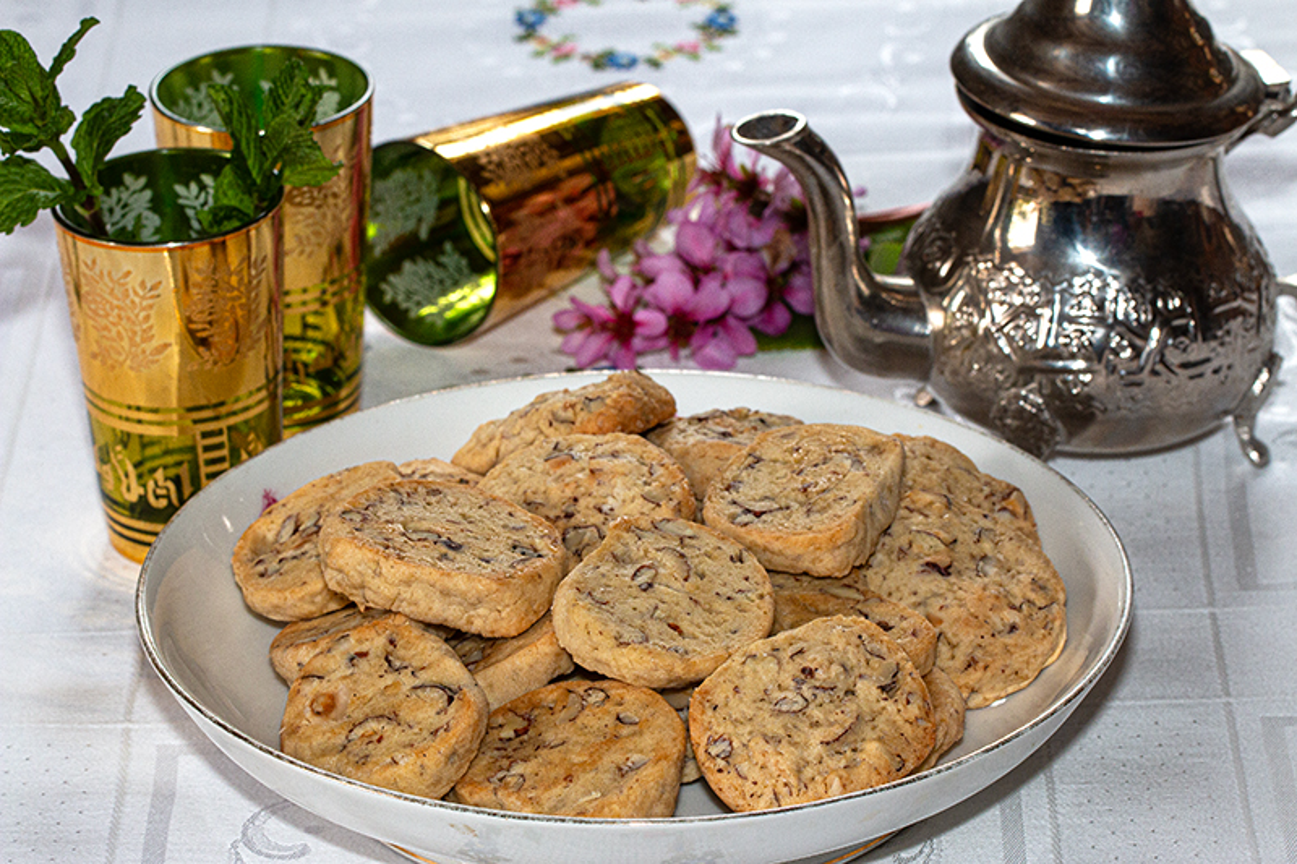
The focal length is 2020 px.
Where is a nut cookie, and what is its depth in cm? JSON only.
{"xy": [809, 717], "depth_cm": 40.9}
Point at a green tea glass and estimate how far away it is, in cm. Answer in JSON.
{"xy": [305, 214], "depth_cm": 55.7}
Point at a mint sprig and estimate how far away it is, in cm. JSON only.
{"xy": [266, 146], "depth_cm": 49.9}
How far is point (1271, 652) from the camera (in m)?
0.503
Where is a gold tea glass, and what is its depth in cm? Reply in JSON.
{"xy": [172, 337], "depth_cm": 49.6}
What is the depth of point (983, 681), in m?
0.443
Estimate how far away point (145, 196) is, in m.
0.525
